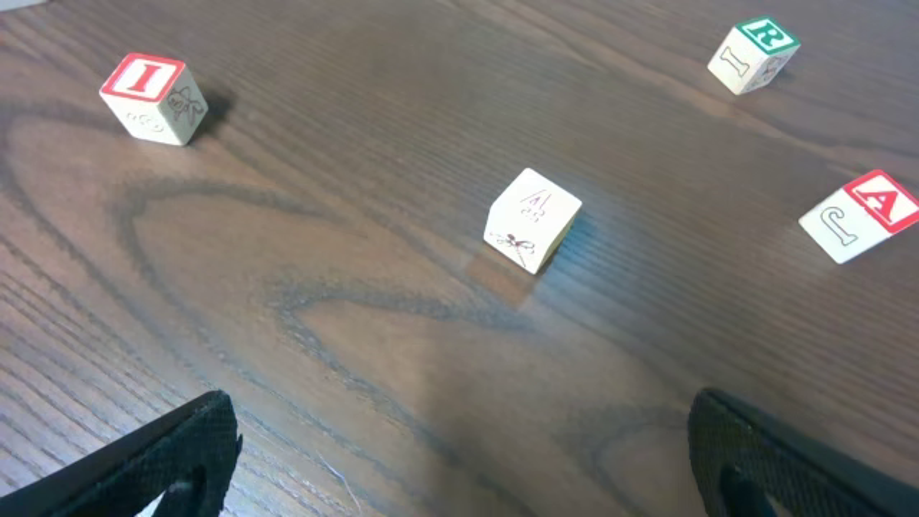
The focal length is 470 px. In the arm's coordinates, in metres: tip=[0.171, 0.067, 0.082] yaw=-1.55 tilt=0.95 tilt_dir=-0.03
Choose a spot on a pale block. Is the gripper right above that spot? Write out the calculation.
Pale block: at (151, 94)
Where the gripper would land: (439, 471)
Error right in the image ~ -0.141 m
Error up in the image ~ 0.156 m
Image right, in the arm's axes = (cos(yaw), sin(yaw)) = (cos(-1.55), sin(-1.55)) = (0.021, -1.000)
Image up, in the arm's axes = (-sin(yaw), cos(yaw)) = (1.000, 0.021)
Move = error right * image right + error up * image up = -0.141 * (0.021, -1.000) + 0.156 * (1.000, 0.021) = (0.153, 0.144) m
New position = tip + move = (0.171, 0.067) + (0.153, 0.144) = (0.324, 0.211) m
Distance to move = sqrt(0.153**2 + 0.144**2) = 0.210 m
Lined up (within 0.02 m)? 0.210 >= 0.02, so no
